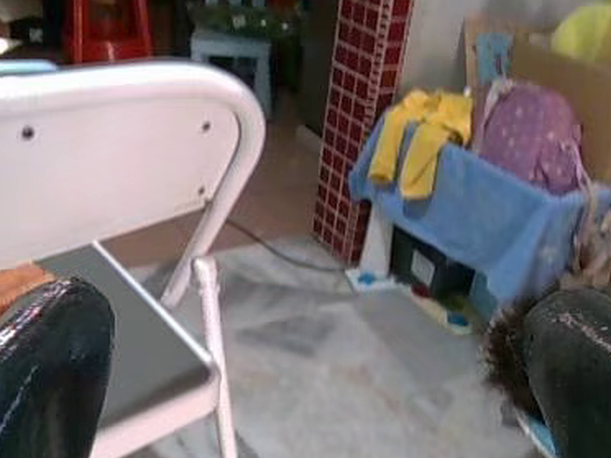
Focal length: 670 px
Looking at pixel (459,251) and pixel (20,114), the one further back is pixel (459,251).
The photo places pixel (17,311) at a depth of 8 centimetres.
The depth at pixel (347,184) is 160 centimetres.
In camera coordinates, pixel (488,202) has a depth of 124 centimetres.
In camera coordinates, pixel (578,178) has a depth of 118 centimetres.
From the viewpoint of this photo, pixel (363,412) is 121 centimetres away.
